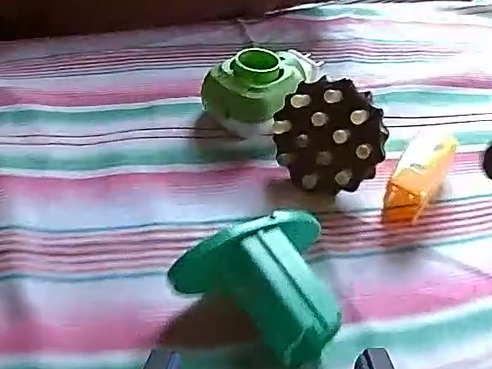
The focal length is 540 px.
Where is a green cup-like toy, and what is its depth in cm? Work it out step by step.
Position in the image: (252, 261)
Edge pixels: (217, 233), (340, 321)
Size in pixels = √((340 - 217)² + (321 - 233)²) = 151 px
Physical size ≈ 6.0 cm
Depth = focal length × physical size / size in pixels = 540 × 6.0 / 151 = 21.5 cm
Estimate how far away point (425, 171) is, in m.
0.279
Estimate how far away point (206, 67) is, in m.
0.376
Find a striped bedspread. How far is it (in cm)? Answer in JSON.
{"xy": [62, 170], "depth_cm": 28.7}
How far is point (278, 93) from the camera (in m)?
0.308
